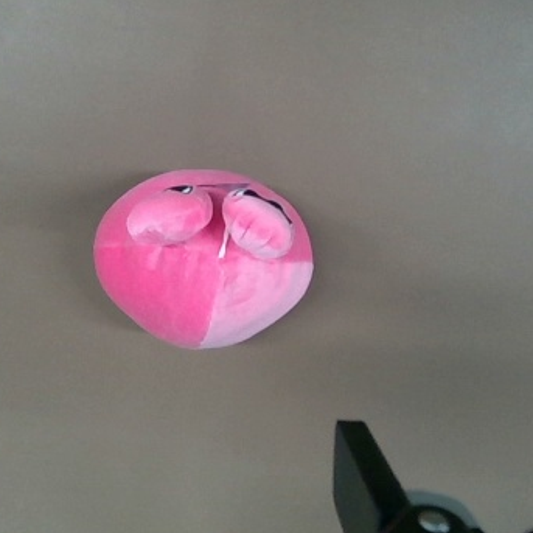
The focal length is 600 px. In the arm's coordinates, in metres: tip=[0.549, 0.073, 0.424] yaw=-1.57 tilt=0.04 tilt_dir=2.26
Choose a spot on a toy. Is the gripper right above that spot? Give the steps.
Toy: pixel (204, 269)
Spot straight below the gripper: (197, 245)
Gap right in the image ≈ 0.005 m
Gap up in the image ≈ -0.018 m
Image right, in the arm's axes = (cos(yaw), sin(yaw)) = (cos(-1.57), sin(-1.57)) = (0.001, -1.000)
Image up, in the arm's axes = (-sin(yaw), cos(yaw)) = (1.000, 0.001)
Move = gap right · image right + gap up · image up = 0.005 · (0.001, -1.000) + (-0.018) · (1.000, 0.001) = (-0.018, -0.005) m
New position = tip + move = (0.549, 0.073) + (-0.018, -0.005) = (0.531, 0.068) m
Length of the move = √((-0.018)² + (-0.005)²) = 0.019 m
Lined up (within 0.02 m)? 0.019 < 0.02, so yes
